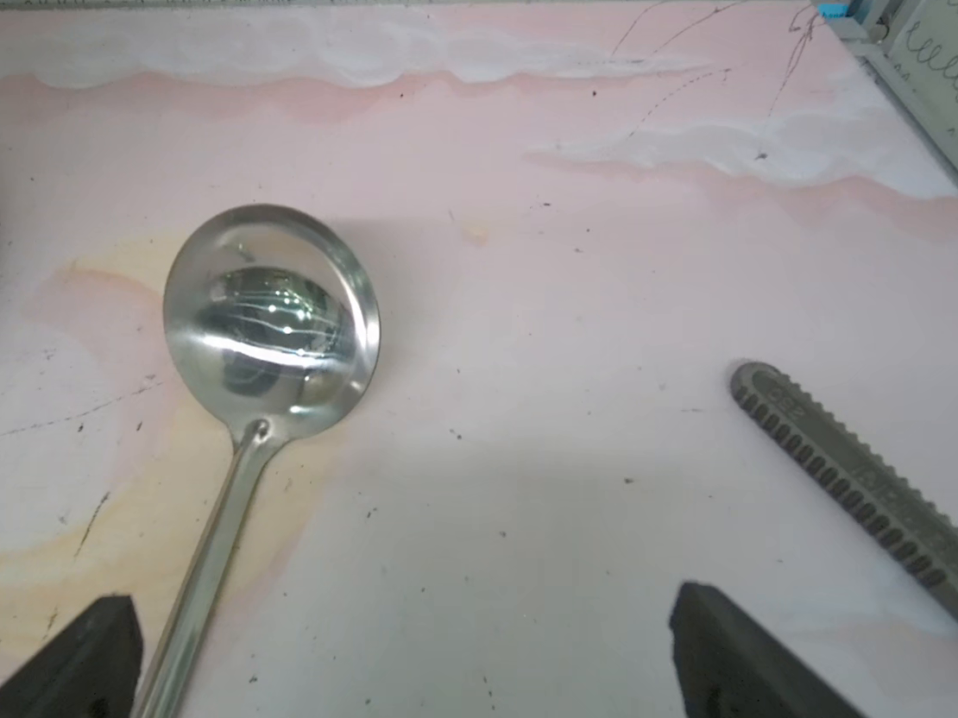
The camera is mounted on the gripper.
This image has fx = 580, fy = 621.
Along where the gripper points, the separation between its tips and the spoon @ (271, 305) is 4 inches.
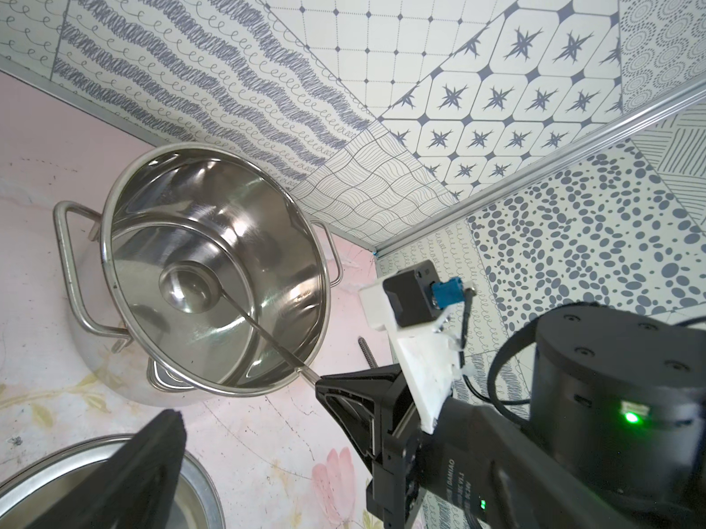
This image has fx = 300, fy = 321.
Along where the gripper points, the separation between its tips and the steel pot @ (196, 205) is 14 inches.
